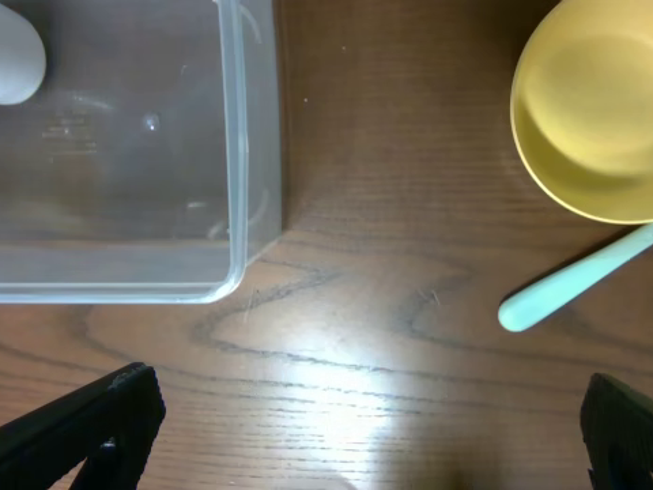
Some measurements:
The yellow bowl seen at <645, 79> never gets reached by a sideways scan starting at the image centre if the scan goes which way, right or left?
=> left
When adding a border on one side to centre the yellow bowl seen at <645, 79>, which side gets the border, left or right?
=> right
